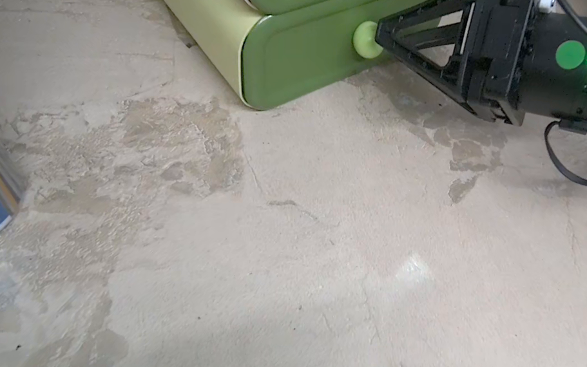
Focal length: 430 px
Seen from the camera, point x=73, y=360 lies at a depth of 23.0 cm.
Seen from the camera, point x=440, y=273 lies at a depth of 26.5 cm.
In this image, the depth of point x=20, y=94 is roughly 32.4 cm.
Weighing point x=218, y=332 against point x=35, y=187 for camera distance, the nearer is point x=218, y=332.
